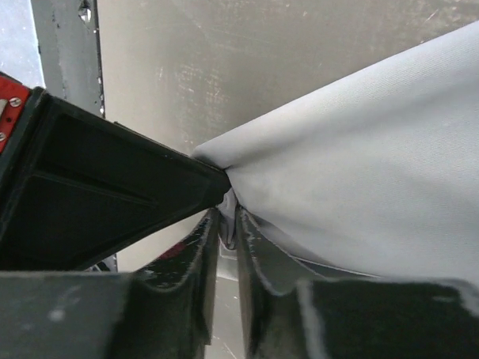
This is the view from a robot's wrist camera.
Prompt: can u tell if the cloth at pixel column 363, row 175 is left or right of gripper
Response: right

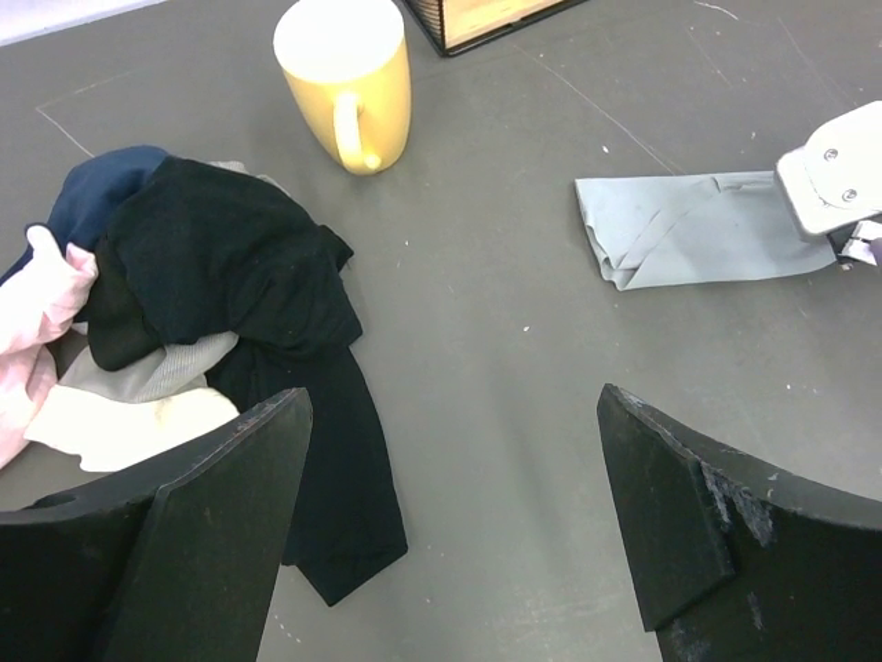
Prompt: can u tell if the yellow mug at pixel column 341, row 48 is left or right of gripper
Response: left

